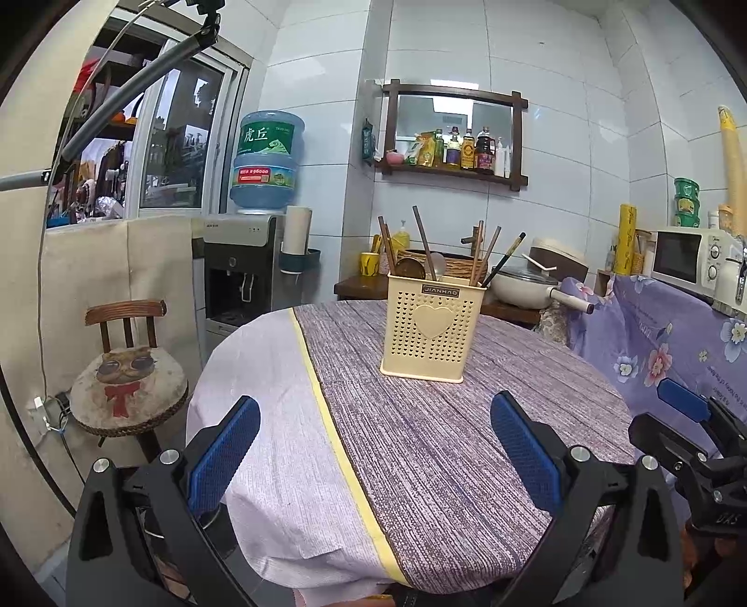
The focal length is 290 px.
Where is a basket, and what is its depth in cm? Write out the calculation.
Position in the image: (432, 319)
Edge pixels: (386, 322), (474, 332)
Size in pixels = √((474 - 386)² + (332 - 322)²) = 89 px
Actual size ≈ 12.9 cm
Distance = focal length · actual size / size in pixels = 290 · 12.9 / 89 = 42.0 cm
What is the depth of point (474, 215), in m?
1.309
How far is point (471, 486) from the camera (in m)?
0.227
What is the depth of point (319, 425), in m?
0.304
